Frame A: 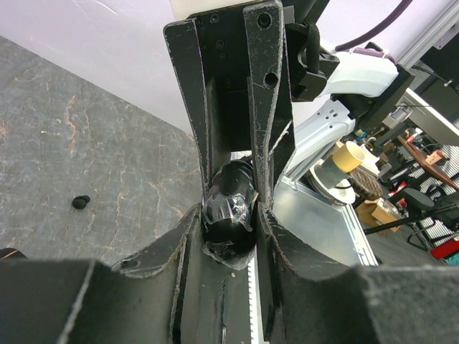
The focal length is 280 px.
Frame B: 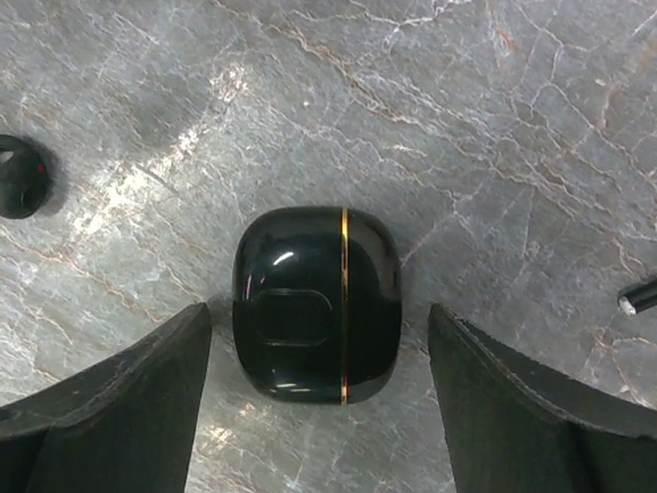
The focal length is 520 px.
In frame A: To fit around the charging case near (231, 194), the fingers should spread 2.5 cm.
